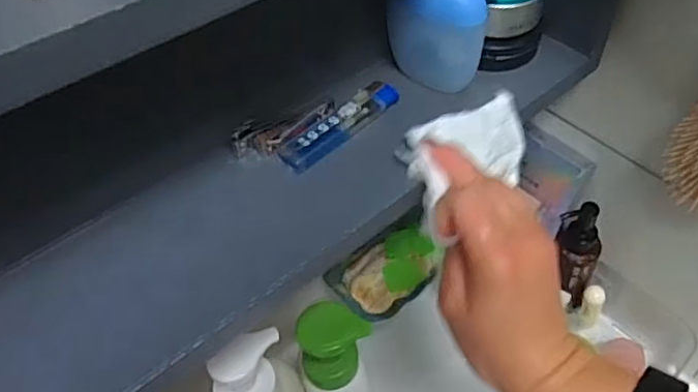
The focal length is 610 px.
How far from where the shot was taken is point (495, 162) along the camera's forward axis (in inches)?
14.53

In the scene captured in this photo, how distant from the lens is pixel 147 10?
0.200 metres

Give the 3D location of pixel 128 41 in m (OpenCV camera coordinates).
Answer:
(-0.071, -0.050, 0.202)

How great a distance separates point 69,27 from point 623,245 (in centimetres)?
54.8

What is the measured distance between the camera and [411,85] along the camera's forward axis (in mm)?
394

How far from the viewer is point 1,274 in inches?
12.47

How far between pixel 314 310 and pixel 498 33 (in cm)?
24.7

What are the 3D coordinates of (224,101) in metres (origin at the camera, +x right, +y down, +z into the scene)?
(-0.075, -0.058, 0.379)

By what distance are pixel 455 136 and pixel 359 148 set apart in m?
0.061

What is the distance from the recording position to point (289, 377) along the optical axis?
50.5 cm

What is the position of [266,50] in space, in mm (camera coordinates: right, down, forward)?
(-51, -92, 382)

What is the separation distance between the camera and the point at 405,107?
0.390m

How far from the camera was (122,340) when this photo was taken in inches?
11.92

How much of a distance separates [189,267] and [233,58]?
13.0cm

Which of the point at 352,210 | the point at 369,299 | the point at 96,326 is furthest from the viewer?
the point at 369,299

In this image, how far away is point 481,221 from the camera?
0.310 m

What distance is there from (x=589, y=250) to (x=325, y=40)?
0.322m

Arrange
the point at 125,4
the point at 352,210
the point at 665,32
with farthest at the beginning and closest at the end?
the point at 665,32 > the point at 352,210 > the point at 125,4

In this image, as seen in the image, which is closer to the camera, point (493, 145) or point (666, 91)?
point (493, 145)

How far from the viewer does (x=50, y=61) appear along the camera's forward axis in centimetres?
18.8

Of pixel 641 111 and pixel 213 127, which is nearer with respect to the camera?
pixel 213 127

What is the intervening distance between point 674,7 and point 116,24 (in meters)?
0.379

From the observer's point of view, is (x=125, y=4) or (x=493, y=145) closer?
(x=125, y=4)
